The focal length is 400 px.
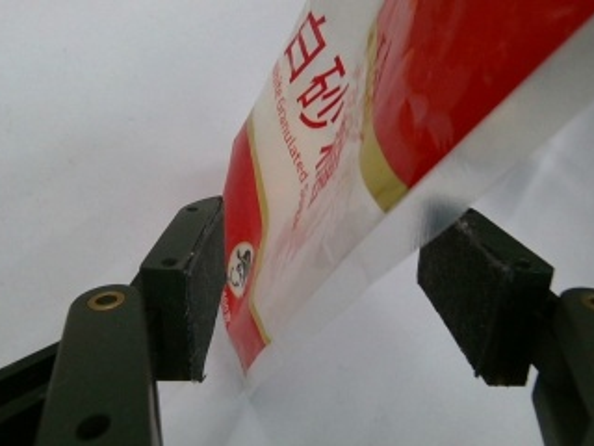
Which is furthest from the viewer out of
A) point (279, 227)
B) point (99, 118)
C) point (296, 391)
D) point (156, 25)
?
point (156, 25)

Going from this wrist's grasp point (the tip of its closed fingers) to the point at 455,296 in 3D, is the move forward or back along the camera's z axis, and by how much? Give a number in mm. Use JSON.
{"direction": "back", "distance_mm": 21}

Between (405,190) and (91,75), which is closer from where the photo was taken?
(405,190)

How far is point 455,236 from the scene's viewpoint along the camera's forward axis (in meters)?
0.091

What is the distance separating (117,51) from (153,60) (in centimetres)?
2.2

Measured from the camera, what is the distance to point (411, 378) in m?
0.202

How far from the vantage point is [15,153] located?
0.197m

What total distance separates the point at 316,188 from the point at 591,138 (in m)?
0.364

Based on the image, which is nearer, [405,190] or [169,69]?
[405,190]

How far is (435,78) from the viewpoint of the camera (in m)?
0.065

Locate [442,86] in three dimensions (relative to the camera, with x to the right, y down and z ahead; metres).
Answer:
(0.023, -0.021, 0.063)

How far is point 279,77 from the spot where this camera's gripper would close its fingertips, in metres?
0.069

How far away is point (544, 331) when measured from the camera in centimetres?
7.2

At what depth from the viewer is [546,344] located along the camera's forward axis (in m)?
0.072

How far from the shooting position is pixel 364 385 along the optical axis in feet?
0.629

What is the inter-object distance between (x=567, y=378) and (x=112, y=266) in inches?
6.90

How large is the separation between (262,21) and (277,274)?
0.845 feet

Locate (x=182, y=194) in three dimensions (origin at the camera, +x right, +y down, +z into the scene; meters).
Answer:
(-0.062, -0.015, 0.215)

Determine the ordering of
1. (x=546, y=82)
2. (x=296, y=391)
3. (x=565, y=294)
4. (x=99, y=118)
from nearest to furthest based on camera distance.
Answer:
1. (x=546, y=82)
2. (x=565, y=294)
3. (x=296, y=391)
4. (x=99, y=118)

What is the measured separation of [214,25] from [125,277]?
205 millimetres

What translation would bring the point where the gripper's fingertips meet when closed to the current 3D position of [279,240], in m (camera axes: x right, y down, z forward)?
(-0.012, 0.004, 0.024)

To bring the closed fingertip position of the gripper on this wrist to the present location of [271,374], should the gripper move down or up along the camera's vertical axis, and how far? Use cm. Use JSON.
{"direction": "down", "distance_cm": 6.6}

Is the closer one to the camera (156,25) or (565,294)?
(565,294)

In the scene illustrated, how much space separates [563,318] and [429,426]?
0.488ft

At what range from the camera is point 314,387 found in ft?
0.603

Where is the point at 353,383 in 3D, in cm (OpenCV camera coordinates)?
(2.6, 7.6, 19.1)

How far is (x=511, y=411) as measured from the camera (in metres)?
0.210
